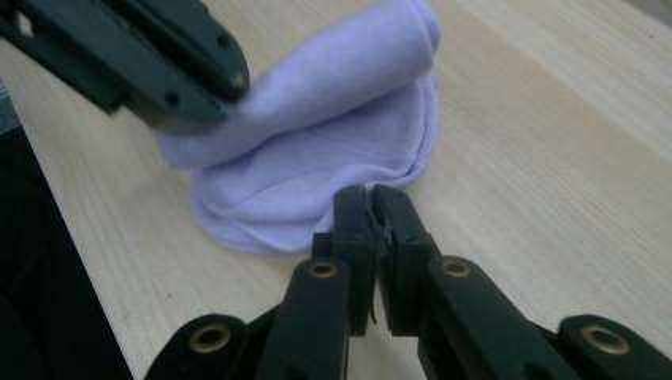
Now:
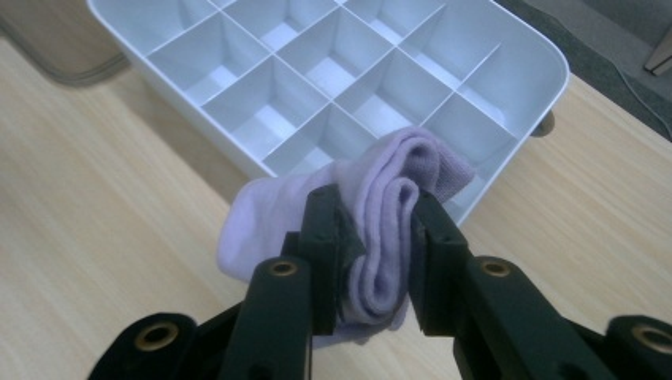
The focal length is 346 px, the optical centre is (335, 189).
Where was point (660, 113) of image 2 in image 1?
out of view
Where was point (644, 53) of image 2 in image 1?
out of view
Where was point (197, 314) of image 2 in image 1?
[546, 122]
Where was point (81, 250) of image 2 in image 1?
[339, 18]
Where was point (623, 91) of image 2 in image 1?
out of view
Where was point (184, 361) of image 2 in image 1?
on the gripper
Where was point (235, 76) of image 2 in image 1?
out of view
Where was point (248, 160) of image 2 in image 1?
out of view
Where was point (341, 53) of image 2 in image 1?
out of view
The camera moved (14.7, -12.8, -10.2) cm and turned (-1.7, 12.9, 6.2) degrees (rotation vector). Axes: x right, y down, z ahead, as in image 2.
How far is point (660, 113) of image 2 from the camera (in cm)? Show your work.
Same point in image 1: out of view, so can't triangulate
Depth ≈ 126.5 cm
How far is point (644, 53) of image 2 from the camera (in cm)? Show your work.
Same point in image 1: out of view, so can't triangulate
Depth ≈ 136.4 cm
